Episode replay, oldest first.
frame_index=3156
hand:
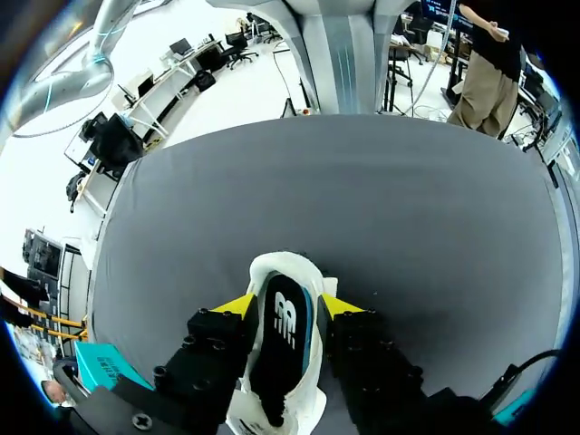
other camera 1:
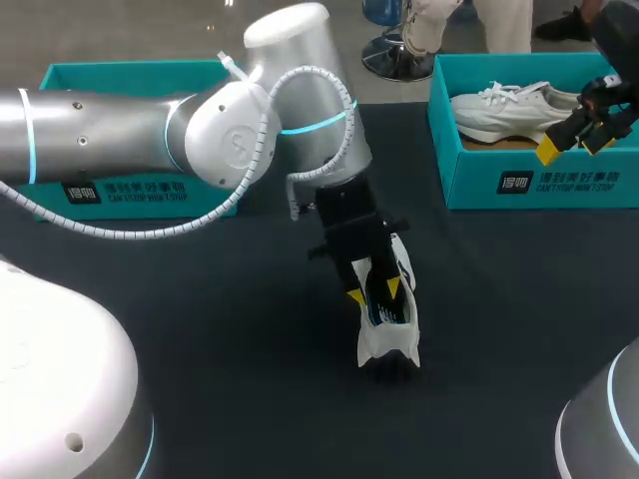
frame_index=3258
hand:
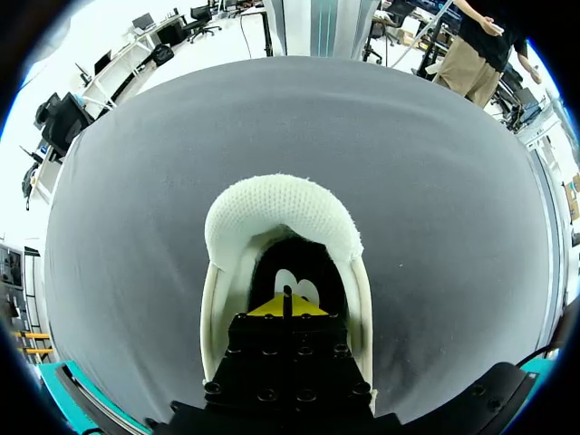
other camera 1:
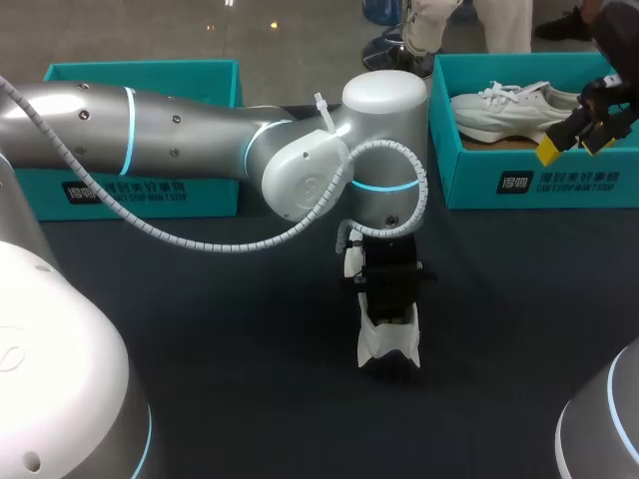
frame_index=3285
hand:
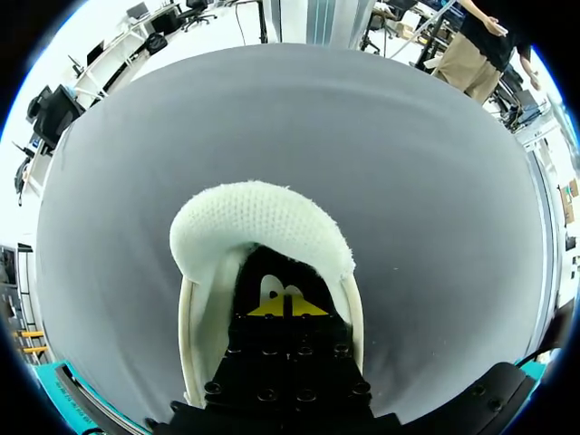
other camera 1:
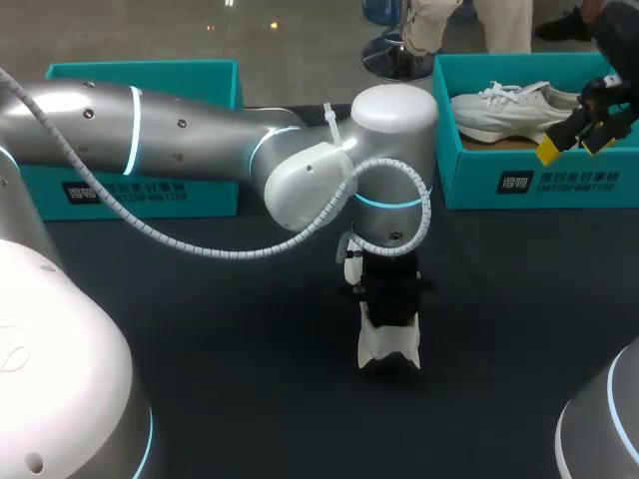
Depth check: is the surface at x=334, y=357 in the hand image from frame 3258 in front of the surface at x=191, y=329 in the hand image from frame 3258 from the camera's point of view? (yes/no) yes
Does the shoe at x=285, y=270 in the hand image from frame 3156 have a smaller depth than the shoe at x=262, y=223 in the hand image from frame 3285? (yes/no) no
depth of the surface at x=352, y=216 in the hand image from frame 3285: around 151 mm
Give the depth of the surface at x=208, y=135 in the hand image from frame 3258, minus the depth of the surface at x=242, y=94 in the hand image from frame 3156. -1812 mm
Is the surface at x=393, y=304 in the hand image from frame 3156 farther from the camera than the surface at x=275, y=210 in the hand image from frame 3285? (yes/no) yes
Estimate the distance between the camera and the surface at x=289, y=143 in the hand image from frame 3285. around 166 mm
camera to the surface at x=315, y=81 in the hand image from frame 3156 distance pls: around 564 mm
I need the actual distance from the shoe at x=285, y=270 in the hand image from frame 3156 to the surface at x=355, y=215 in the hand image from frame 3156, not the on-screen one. around 161 mm
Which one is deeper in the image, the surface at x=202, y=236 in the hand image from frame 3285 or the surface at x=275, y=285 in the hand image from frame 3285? the surface at x=275, y=285 in the hand image from frame 3285
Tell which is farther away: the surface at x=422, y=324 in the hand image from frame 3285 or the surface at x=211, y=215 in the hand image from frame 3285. the surface at x=422, y=324 in the hand image from frame 3285
